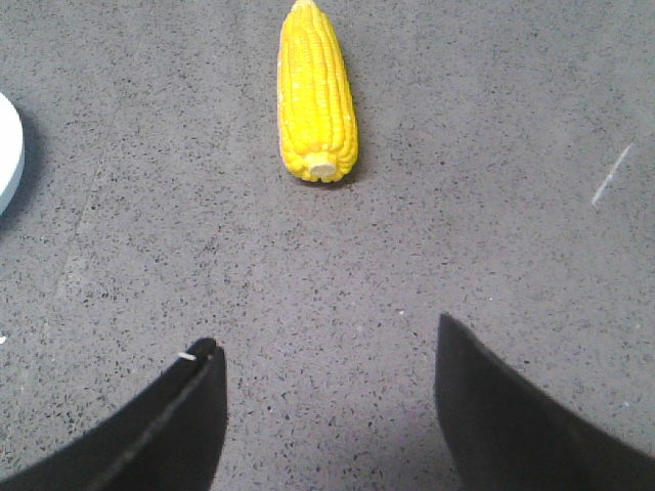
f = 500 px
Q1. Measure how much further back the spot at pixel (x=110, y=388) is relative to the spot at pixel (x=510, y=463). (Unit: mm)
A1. Something like 186 mm.

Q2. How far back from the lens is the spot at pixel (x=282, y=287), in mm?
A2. The spot at pixel (x=282, y=287) sits about 298 mm away.

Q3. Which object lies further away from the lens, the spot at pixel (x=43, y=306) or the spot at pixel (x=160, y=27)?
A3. The spot at pixel (x=160, y=27) sits farther back.

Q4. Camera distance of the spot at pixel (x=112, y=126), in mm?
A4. The spot at pixel (x=112, y=126) sits about 368 mm away.

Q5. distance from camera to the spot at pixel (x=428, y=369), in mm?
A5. About 272 mm from the camera.

